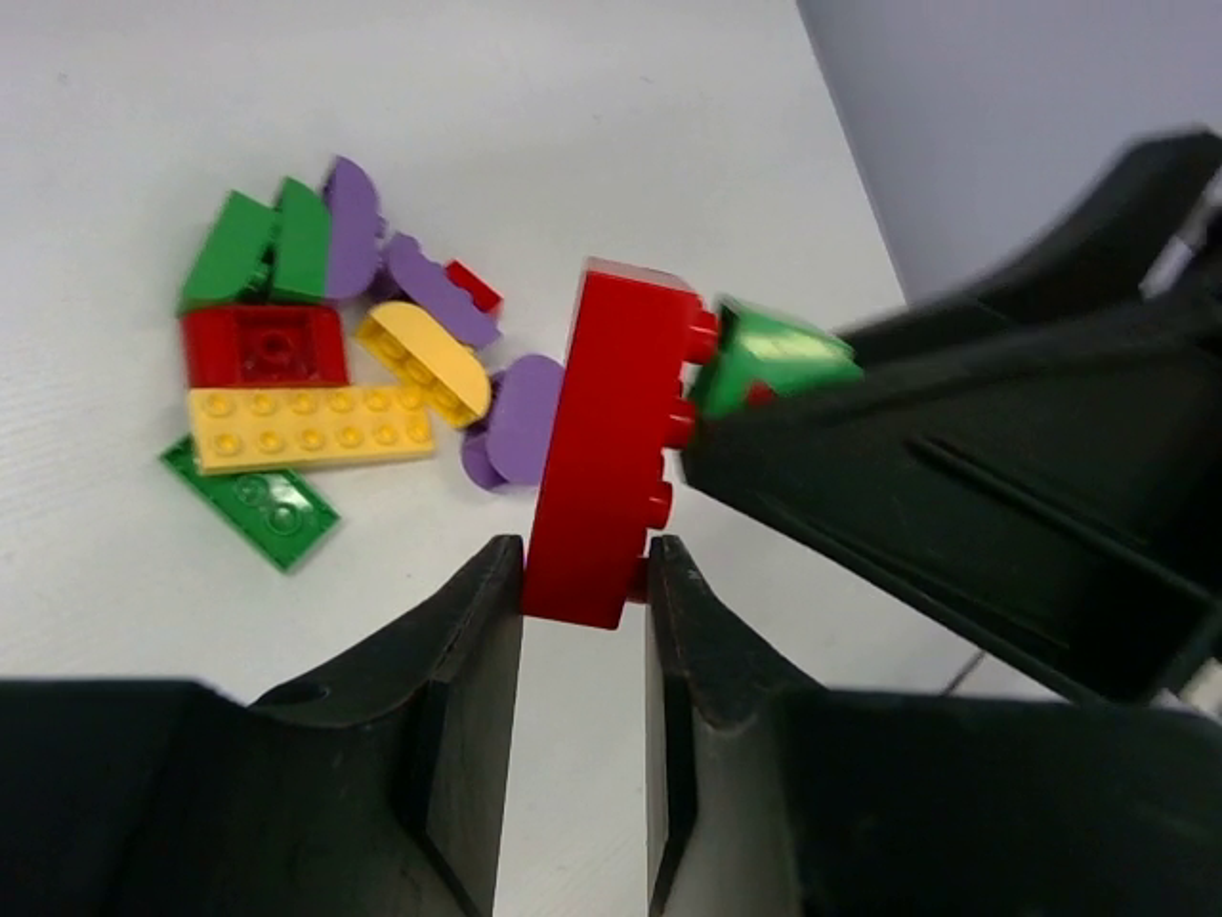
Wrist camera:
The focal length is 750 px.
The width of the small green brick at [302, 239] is two centimetres.
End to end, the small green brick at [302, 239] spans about five centimetres.
